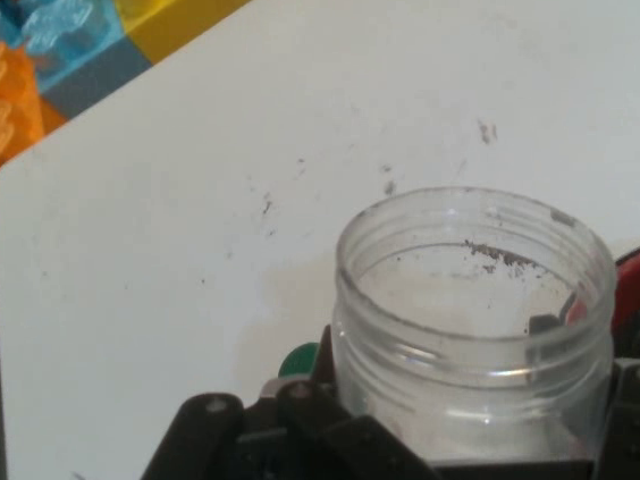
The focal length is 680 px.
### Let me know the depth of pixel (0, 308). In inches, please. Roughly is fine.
24in

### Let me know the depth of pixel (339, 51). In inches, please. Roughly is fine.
23in

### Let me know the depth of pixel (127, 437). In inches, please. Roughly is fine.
19in

